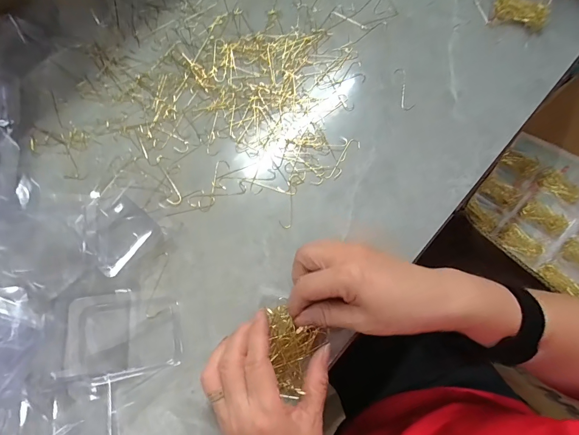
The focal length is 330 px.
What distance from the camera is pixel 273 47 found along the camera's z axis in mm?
433

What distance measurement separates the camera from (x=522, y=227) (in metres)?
0.604

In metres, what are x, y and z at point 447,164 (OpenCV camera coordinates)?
(0.179, -0.060, 0.379)

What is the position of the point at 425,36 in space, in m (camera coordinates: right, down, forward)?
(0.186, -0.247, 0.455)

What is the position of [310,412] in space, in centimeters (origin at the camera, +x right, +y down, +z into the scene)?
(1.6, 14.8, 25.3)

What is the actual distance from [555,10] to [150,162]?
22.87 inches

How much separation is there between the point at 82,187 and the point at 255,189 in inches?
7.32

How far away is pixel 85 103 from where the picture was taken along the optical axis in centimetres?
39.9

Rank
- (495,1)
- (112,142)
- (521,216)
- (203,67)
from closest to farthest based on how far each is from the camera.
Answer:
(112,142) < (203,67) < (495,1) < (521,216)

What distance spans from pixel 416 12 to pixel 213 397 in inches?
20.97

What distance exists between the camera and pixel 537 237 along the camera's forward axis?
1.922 ft

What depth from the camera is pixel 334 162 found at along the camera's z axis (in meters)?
0.373

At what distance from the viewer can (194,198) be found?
0.357 metres

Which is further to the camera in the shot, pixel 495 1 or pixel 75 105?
pixel 495 1

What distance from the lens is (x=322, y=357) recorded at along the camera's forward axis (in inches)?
10.67

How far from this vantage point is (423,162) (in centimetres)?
38.1

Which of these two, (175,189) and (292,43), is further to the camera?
(292,43)

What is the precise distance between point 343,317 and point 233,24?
1.329 ft

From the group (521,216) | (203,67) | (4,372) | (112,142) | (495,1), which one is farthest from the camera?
(521,216)

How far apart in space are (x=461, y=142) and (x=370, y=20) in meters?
0.216

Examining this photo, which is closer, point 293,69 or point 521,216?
point 293,69

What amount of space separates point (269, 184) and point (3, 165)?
0.263 meters

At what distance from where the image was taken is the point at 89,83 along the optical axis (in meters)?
0.408
